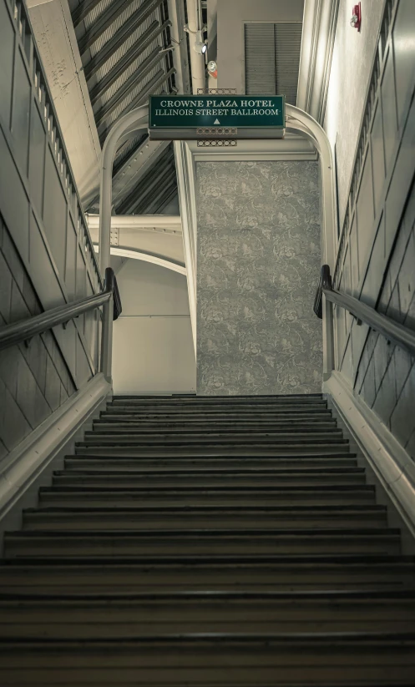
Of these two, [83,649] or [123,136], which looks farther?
[123,136]

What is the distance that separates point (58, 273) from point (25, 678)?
318 cm

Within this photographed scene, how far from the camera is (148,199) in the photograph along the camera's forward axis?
16.3m

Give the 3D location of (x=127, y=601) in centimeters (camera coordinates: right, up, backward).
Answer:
(-30, -95, -288)

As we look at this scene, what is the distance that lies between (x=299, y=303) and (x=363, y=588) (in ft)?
24.0

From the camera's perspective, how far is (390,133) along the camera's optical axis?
14.3 ft

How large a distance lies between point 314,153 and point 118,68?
2965mm

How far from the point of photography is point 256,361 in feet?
32.9

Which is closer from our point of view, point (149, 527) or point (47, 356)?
point (149, 527)

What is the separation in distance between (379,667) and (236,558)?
0.87 metres

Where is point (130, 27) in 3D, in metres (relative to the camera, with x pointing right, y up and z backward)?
(-1.01, 4.14, -10.26)

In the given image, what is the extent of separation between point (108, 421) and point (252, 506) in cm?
197

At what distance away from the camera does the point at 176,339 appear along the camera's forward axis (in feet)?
59.5

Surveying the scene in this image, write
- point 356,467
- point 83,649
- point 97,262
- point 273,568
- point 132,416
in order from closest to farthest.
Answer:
point 83,649
point 273,568
point 356,467
point 132,416
point 97,262

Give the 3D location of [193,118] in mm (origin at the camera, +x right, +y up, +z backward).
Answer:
(-141, 2230, -7758)

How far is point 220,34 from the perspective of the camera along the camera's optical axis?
33.3ft

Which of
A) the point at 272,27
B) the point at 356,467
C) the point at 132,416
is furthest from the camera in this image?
the point at 272,27

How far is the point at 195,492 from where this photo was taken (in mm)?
4059

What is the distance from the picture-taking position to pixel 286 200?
1043 centimetres

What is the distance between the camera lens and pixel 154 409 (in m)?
5.76

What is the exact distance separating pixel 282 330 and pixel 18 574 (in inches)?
284

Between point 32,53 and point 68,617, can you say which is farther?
point 32,53

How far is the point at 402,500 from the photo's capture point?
360cm
